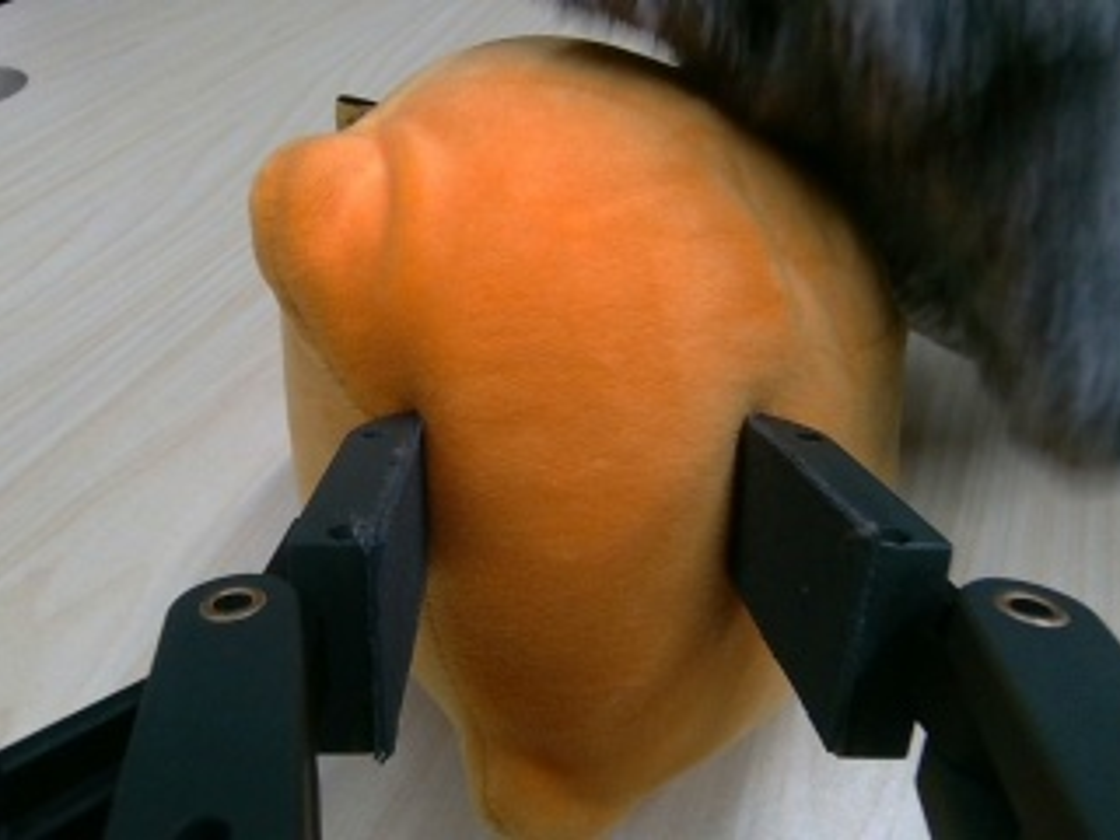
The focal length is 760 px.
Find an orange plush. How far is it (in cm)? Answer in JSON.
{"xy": [568, 274], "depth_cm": 9.0}
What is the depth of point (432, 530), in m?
0.096
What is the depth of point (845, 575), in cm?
7.3
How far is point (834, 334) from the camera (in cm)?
10.9
